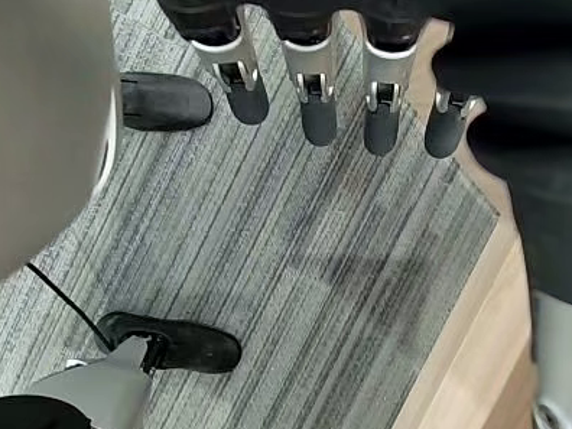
Input: Guess how far pixel (x=386, y=113) is from the lens. Give it in m. Number only.
Output: 0.172
Input: If you stretched a string from pixel (x=6, y=111) straight to pixel (x=522, y=7), how long would it be, in m? Number only.
Output: 0.182
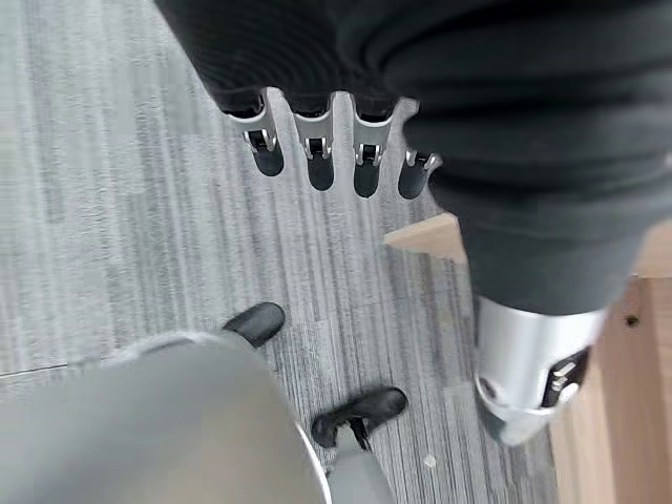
Input: Guess how far pixel (x=581, y=452) is from the lens. Give it in m. Number only.
Output: 0.734
Input: If you stretched a string from pixel (x=581, y=452) straight to pixel (x=72, y=286), how long would it be, in m? Number only.
Output: 1.047
